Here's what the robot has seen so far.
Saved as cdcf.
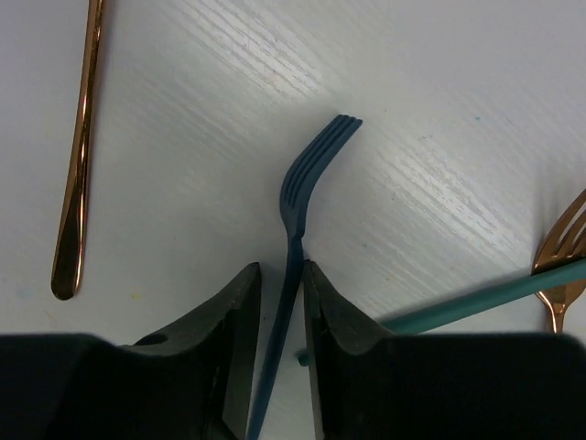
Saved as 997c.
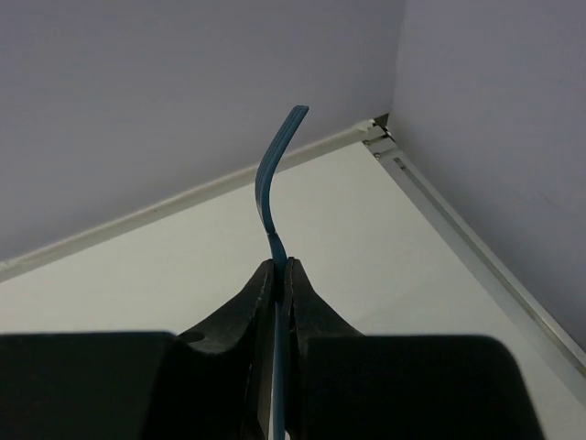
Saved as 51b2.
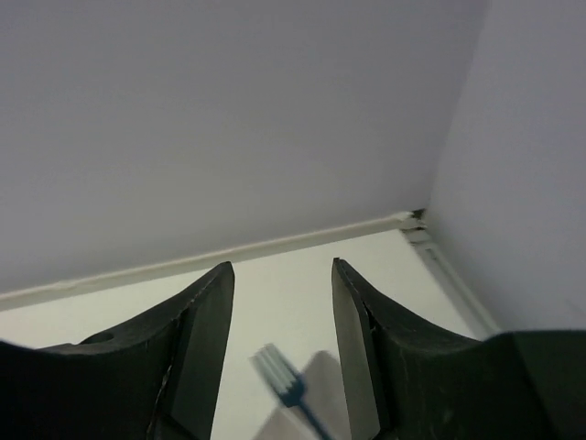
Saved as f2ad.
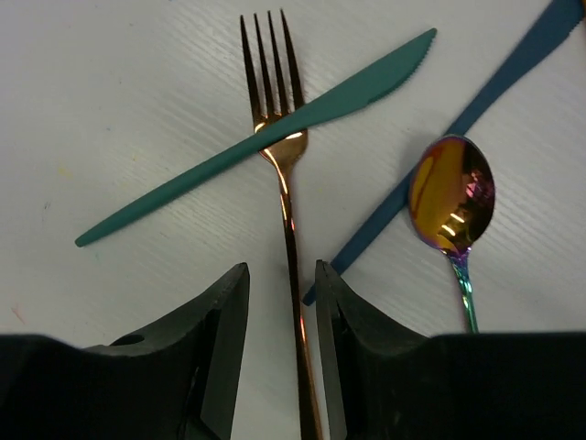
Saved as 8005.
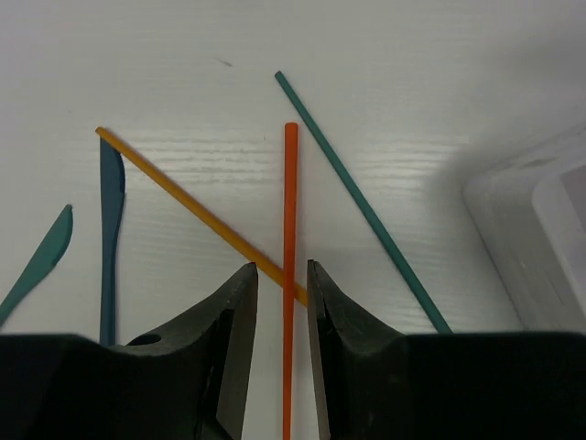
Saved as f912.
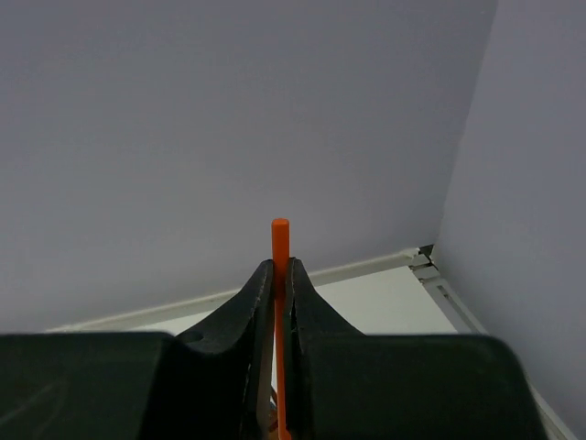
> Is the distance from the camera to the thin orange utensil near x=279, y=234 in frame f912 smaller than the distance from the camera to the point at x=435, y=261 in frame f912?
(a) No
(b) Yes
(b)
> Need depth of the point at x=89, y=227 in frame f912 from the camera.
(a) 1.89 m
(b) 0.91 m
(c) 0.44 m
(c)
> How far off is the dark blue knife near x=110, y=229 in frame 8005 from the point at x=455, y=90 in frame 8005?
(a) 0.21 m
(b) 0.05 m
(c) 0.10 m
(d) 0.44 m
(a)
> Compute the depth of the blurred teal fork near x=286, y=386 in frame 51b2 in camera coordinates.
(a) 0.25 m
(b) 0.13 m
(a)
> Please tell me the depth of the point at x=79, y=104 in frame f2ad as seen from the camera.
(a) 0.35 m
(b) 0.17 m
(b)
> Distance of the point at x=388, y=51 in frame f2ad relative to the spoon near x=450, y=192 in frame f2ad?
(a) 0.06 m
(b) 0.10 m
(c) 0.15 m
(a)
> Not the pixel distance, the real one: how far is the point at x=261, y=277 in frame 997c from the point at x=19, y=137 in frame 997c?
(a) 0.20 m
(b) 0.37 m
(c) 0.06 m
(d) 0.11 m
(b)
